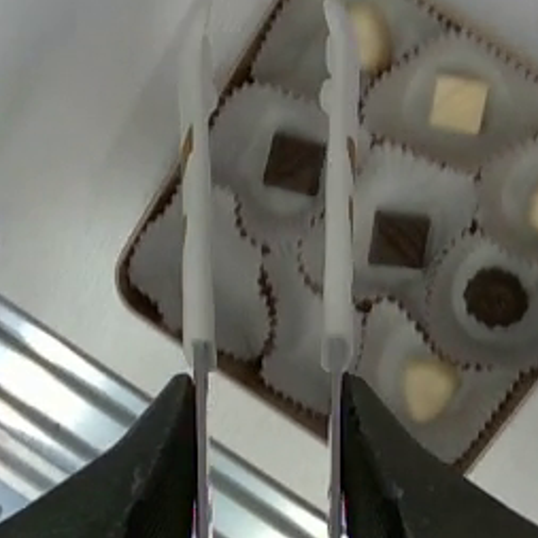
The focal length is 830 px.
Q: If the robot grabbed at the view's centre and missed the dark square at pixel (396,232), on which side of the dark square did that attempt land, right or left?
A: Left
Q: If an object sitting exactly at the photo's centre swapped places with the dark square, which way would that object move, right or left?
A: Right
